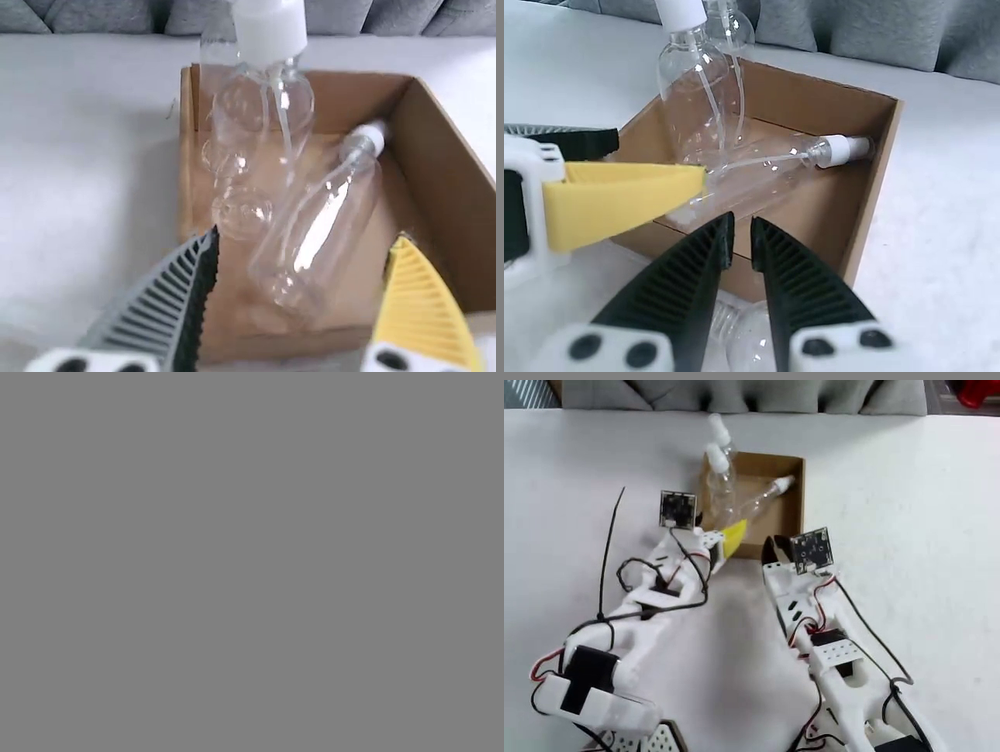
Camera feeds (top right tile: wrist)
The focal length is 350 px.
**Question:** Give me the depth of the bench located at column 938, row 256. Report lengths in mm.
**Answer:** About 223 millimetres.

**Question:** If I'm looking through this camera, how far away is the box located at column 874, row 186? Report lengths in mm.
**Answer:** About 205 millimetres.

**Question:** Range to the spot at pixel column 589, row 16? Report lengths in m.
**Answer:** About 0.489 metres.

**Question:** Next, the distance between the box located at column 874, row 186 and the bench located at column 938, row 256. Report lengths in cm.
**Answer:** About 6.6 centimetres.

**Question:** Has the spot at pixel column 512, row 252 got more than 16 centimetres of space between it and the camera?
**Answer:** No.

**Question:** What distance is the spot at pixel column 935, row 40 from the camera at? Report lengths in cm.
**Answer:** About 34.4 centimetres.

